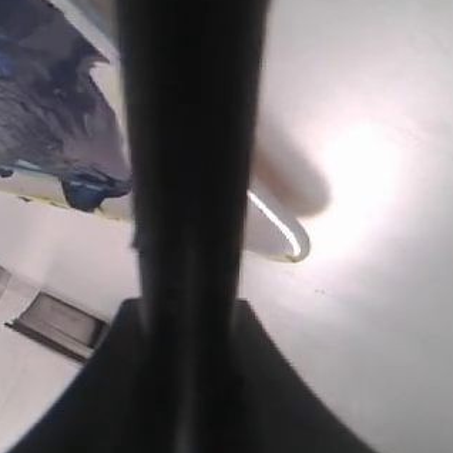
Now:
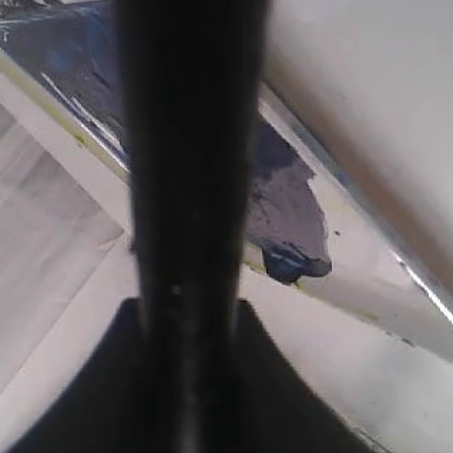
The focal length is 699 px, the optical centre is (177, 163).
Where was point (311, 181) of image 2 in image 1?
[93, 71]
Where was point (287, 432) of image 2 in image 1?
on the gripper
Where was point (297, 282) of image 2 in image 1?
[100, 206]
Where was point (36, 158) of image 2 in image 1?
out of view
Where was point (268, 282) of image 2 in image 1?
[73, 221]
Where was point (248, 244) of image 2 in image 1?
[44, 177]
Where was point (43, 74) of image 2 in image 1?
out of view
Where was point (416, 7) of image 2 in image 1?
out of view
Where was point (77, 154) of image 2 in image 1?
out of view
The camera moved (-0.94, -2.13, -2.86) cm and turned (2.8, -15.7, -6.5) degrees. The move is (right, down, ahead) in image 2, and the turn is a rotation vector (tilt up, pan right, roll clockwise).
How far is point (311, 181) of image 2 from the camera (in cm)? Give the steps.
In image 1: (93, 71)
Lens distortion: small
Corrected for the turn = (93, 71) rotated by (-2.8, 15.7, 6.5) degrees = (294, 107)
Shift in y = 107 - 181 = -74 px
Pixels from centre = 107 - 163 = -56 px
Depth = (focal length * move down - pixels from centre * move ahead) / shift = (699 * (-2.13) - (-56) * (-2.86)) / (-74) = (-1488.87 - 160.16) / (-74) = -1649.03 / (-74) = 22.3 cm
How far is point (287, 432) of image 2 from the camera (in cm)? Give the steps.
In image 1: it moves with the camera, so can't triangulate
Depth: about 7.4 cm
